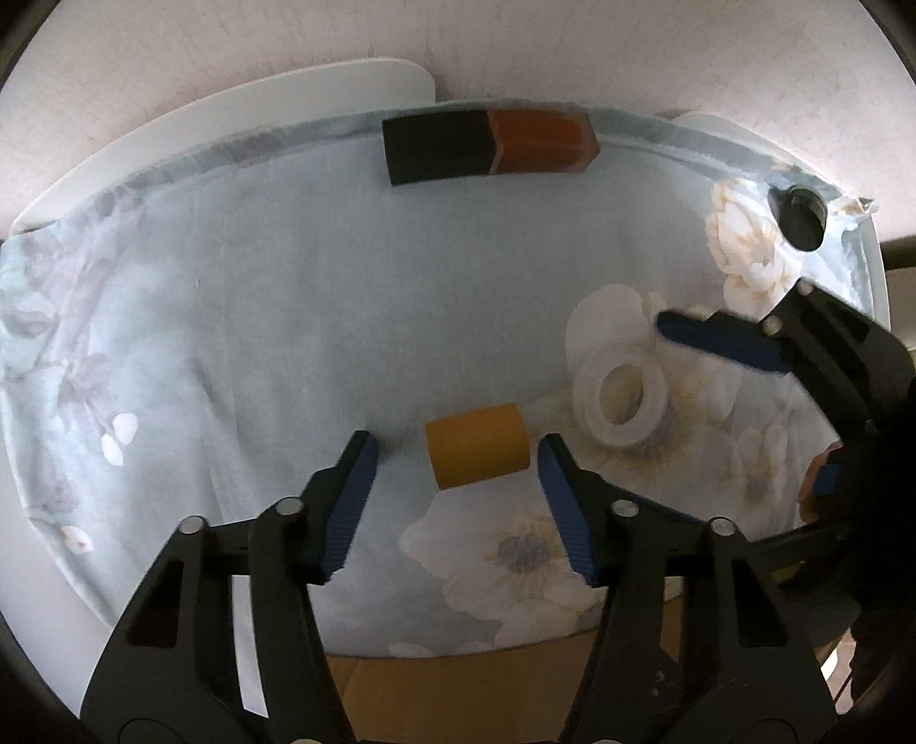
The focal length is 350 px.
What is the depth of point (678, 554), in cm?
6.1
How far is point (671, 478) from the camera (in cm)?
12.7
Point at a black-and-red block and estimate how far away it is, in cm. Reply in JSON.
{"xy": [486, 146], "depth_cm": 10.5}
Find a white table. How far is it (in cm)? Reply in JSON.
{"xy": [258, 109], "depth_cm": 9.9}
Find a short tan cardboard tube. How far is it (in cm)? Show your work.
Pixel: (476, 445)
Opposite edges: (429, 458), (526, 433)
Size in pixels = √((526 - 429)² + (458 - 433)²) = 100 px
Physical size ≈ 3.0 cm
Distance = focal length · physical size / size in pixels = 350 · 3.0 / 100 = 10.5 cm
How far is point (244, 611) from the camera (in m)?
0.110
